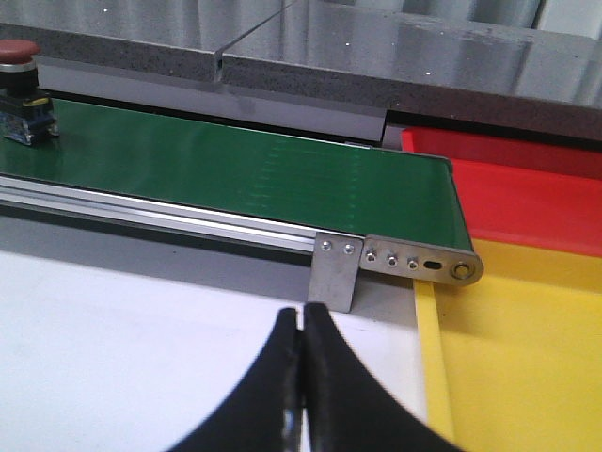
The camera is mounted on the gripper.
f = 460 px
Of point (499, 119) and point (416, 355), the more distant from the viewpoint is point (499, 119).
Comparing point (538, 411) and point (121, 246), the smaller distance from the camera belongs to point (538, 411).
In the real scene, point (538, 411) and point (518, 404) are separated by 0.5 inches, point to point.
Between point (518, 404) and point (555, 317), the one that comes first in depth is point (518, 404).
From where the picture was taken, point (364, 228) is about 12.8 inches away.
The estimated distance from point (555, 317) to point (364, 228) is 6.8 inches.
